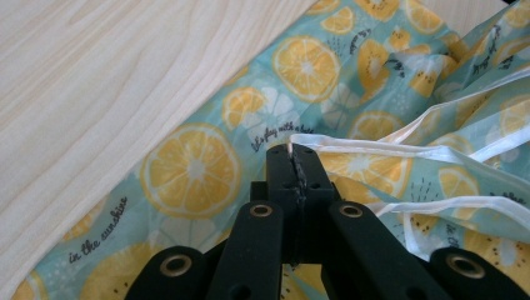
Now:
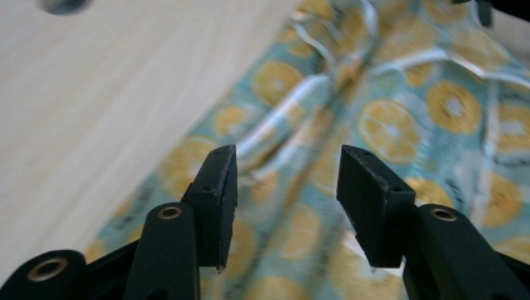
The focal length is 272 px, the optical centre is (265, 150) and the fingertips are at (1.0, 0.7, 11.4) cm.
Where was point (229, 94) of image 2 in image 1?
[243, 71]
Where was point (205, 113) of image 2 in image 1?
[210, 94]
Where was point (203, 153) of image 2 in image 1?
[205, 149]
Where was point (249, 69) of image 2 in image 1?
[270, 43]
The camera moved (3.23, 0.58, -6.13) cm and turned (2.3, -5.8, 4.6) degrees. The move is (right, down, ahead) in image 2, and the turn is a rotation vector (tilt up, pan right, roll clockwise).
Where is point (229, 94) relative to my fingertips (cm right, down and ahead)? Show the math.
In image 1: (243, 71)
Lens distortion: small
Corrected for the turn = (243, 71) rotated by (-2.3, 5.8, -4.6) degrees = (265, 84)
Disparity in x = 265 - 229 = 36 px
Pixels from centre = 265 - 265 = 0 px
Depth = (focal length * move right - pixels from centre * move ahead) / disparity = (272 * 3.23 - 0 * (-6.13)) / 36 = (878.56 - 0) / 36 = 878.56 / 36 = 24.4 cm
Right of the camera = (x - centre x) * depth / focal length = (229 - 265) * 24.4 / 272 = -3.2 cm
Down from the camera = (y - centre y) * depth / focal length = (94 - 150) * 24.4 / 272 = -5.0 cm
From the fingertips = (right, down, depth) - fingertips = (-3.2, -5.0, 24.4) - (1.0, 0.7, 11.4) = (-4.2, -5.7, 13.0) cm
Between the fingers? no
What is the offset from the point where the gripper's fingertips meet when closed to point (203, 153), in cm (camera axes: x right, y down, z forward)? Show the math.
In image 1: (205, 149)
Lens distortion: small
Corrected for the turn = (205, 149) rotated by (-2.3, 5.8, -4.6) degrees = (234, 163)
Disparity in x = 234 - 203 = 31 px
Pixels from centre = 234 - 265 = -31 px
Depth = (focal length * move right - pixels from centre * move ahead) / disparity = (272 * 3.23 - (-31) * (-6.13)) / 31 = (878.56 - 190.03) / 31 = 688.53 / 31 = 22.2 cm
Right of the camera = (x - centre x) * depth / focal length = (203 - 265) * 22.2 / 272 = -5.1 cm
Down from the camera = (y - centre y) * depth / focal length = (153 - 150) * 22.2 / 272 = 0.2 cm
From the fingertips = (right, down, depth) - fingertips = (-5.1, 0.2, 22.2) - (1.0, 0.7, 11.4) = (-6.1, -0.5, 10.8) cm
Between the fingers? no
